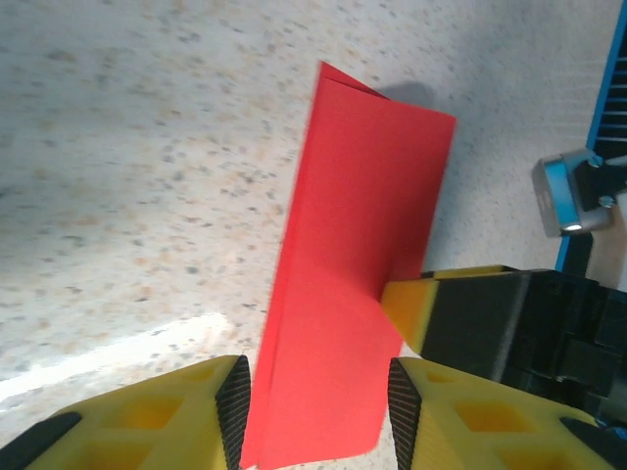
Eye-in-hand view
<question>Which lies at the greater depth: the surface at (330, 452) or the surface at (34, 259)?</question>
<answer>The surface at (330, 452).</answer>
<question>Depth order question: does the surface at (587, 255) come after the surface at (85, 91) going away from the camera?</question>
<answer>Yes.</answer>
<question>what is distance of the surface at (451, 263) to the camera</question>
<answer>About 300 millimetres.</answer>
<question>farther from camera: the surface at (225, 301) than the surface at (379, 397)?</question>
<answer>No.</answer>
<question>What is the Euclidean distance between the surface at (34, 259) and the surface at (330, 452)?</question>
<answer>About 195 millimetres.</answer>
